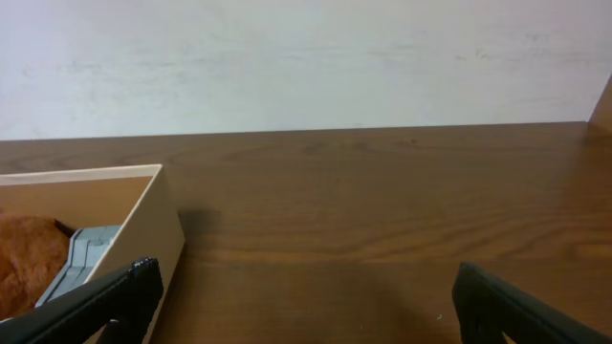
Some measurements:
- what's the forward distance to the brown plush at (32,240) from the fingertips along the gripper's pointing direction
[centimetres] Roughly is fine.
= 13
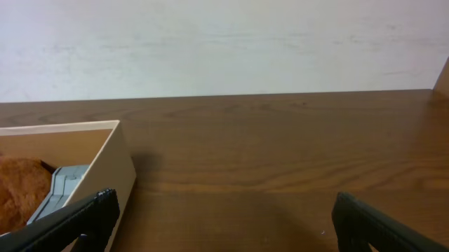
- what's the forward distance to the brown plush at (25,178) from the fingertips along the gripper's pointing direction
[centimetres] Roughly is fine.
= 13
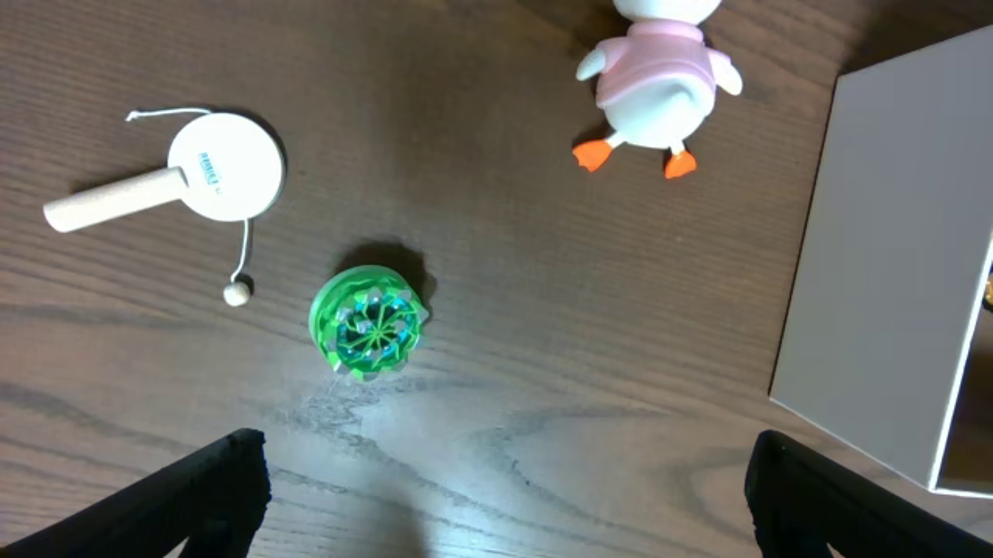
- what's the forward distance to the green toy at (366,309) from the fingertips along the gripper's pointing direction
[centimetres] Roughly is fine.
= 13
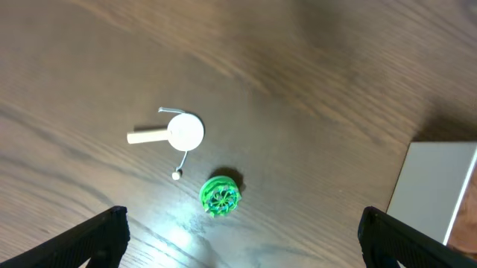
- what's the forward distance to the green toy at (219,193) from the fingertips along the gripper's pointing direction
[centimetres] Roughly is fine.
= 17
